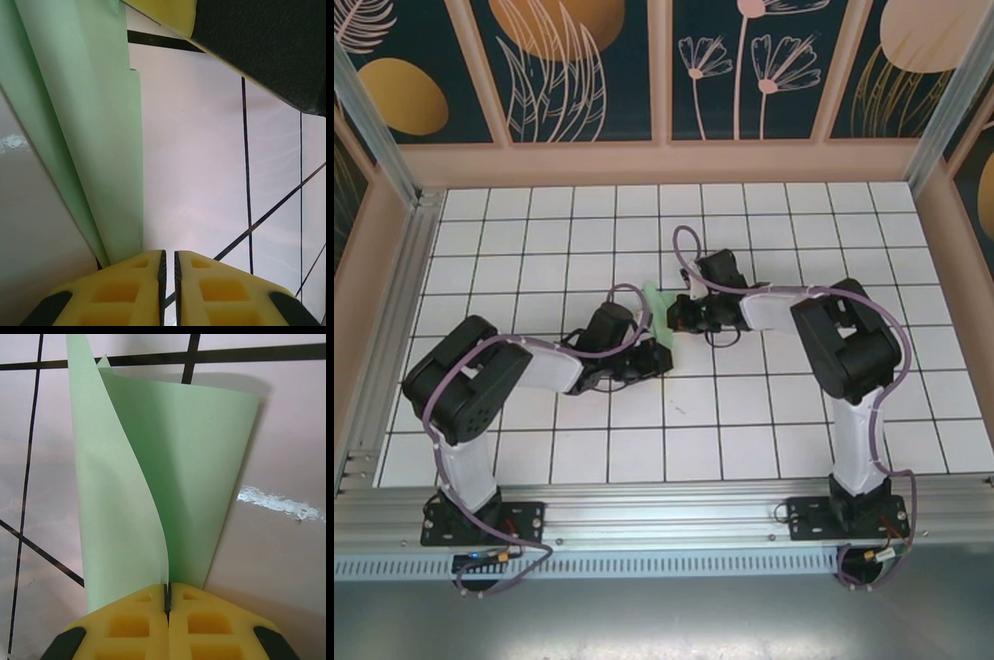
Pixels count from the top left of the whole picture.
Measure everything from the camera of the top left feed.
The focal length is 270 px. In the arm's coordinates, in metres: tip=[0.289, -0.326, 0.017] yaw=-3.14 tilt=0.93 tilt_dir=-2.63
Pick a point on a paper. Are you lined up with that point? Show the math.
Paper: pixel (80, 122)
Going straight down, the gripper lands at: (151, 255)
Gap right in the picture ≈ -0.029 m
Gap up in the picture ≈ 0.047 m
Picture right, in the arm's axes = (cos(yaw), sin(yaw)) = (cos(-3.14), sin(-3.14)) = (-1.000, -0.002)
Picture up, in the arm's axes = (-sin(yaw), cos(yaw)) = (0.002, -1.000)
Move = gap right · picture right + gap up · picture up = -0.029 · (-1.000, -0.002) + 0.047 · (0.002, -1.000) = (0.029, -0.047) m
New position = tip + move = (0.289, -0.326) + (0.029, -0.047) = (0.318, -0.373) m
Distance to move = √(0.029² + (-0.047)²) = 0.055 m
Lined up (within 0.02 m)? 0.055 ≥ 0.02, so no
